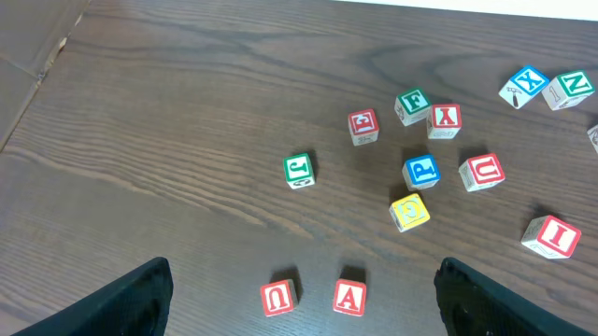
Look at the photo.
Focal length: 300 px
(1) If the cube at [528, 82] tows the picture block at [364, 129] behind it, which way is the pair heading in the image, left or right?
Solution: right
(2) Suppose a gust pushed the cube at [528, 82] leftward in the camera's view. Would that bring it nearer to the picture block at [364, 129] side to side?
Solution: yes
